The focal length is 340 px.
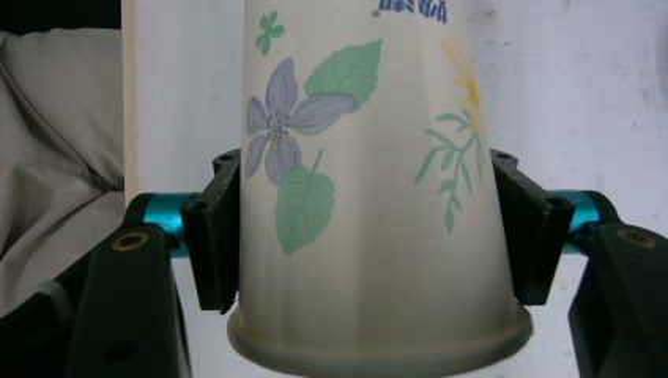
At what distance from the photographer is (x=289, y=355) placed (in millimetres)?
61

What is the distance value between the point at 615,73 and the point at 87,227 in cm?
44.3

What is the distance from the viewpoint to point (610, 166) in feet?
0.629

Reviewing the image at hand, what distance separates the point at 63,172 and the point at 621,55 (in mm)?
459

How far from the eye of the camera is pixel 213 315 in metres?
0.188

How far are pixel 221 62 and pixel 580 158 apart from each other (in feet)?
0.697

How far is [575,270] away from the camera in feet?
0.614

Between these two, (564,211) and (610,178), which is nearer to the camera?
(564,211)

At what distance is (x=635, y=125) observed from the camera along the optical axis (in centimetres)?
19.3

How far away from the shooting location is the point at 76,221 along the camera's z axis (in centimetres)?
33.5

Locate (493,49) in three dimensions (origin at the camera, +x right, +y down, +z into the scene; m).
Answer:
(0.093, -0.081, 0.198)

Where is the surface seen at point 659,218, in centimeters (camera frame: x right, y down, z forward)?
(18.1, 1.6, 18.9)

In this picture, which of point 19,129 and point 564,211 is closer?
point 564,211

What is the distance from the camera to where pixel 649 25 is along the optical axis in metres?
0.198

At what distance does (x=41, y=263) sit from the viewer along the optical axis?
31.6 centimetres

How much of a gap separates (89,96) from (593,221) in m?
0.418

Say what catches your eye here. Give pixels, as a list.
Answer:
- paper cup [371, 197]

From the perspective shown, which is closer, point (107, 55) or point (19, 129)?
point (19, 129)
